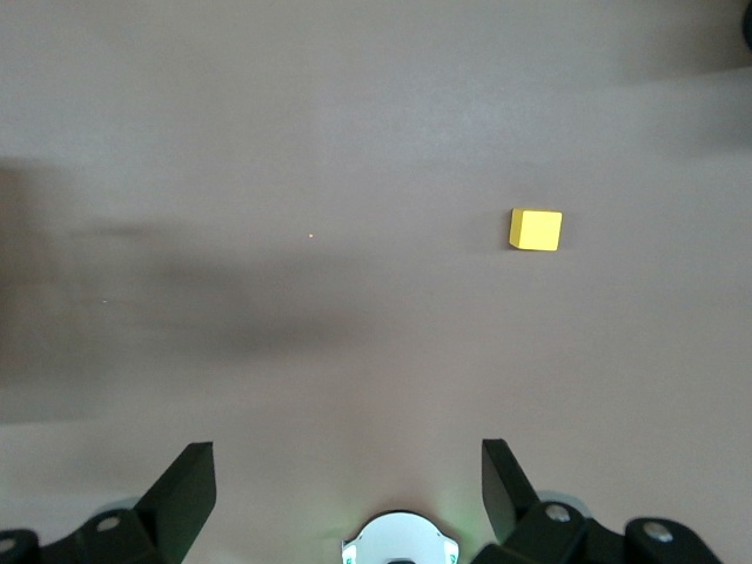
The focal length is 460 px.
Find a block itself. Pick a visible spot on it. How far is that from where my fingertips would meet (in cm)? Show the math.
Where the fingertips would meet: pixel (349, 449), depth: about 16.4 cm
Block itself: pixel (536, 228), depth: about 57.3 cm
Ahead = object depth - fingertip depth = 57.3 - 16.4 = 40.9 cm
Right of the fingertips: about 20.9 cm
Down from the fingertips: about -13.0 cm
Straight-line distance = sqrt(ahead^2 + right^2 + down^2) = sqrt(40.9^2 + 20.9^2 + (-13.0)^2) = 47.7 cm
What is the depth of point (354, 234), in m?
0.624
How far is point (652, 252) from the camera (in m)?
0.623
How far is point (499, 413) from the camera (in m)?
0.683
